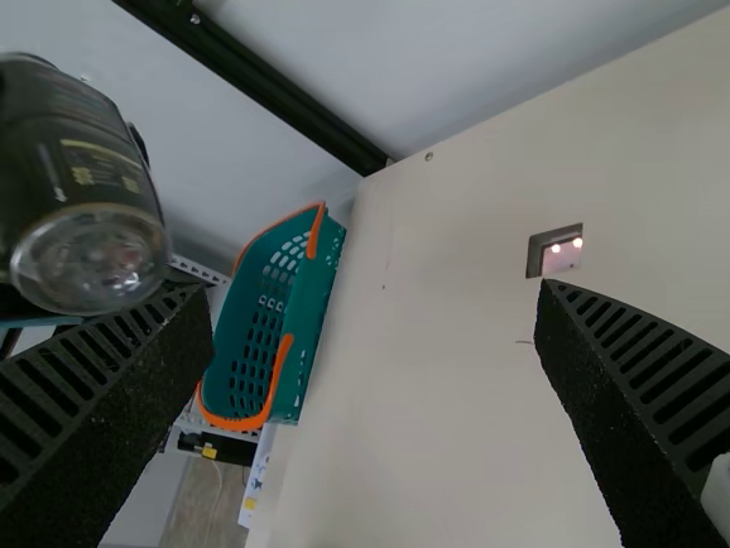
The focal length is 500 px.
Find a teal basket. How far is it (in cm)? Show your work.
Pixel: (254, 384)
Opposite edges: (240, 431), (303, 209)
Span in pixels = √((303 - 240)² + (431 - 209)²) = 231 px
True span ≈ 38.6 cm
Distance from the camera = focal length × true span / span in pixels = 500 × 38.6 / 231 = 83.5 cm
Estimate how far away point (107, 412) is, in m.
0.079
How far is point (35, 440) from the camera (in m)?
0.067
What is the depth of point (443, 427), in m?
0.523
